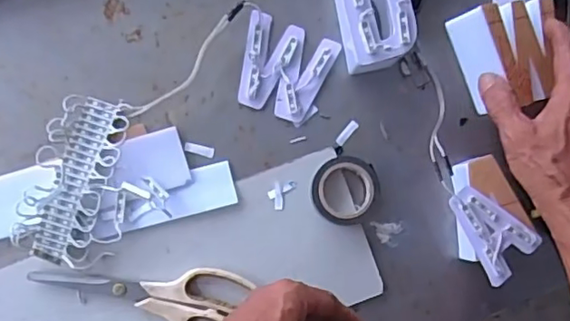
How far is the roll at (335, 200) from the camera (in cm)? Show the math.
Edges: (344, 155), (344, 224)
Physical span ≈ 6.1 cm
Span in the image = 224 - 155 = 69 px
Focal length ≈ 580 px
Depth = focal length * physical span / span in the image = 580 * 6.1 / 69 = 51.3 cm
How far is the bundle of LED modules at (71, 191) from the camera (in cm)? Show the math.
Edges: (99, 98), (43, 260)
Physical span ≈ 14.3 cm
Span in the image = sqrt((99 - 43)^2 + (260 - 98)^2) = 171 px
Depth = focal length * physical span / span in the image = 580 * 14.3 / 171 = 48.5 cm
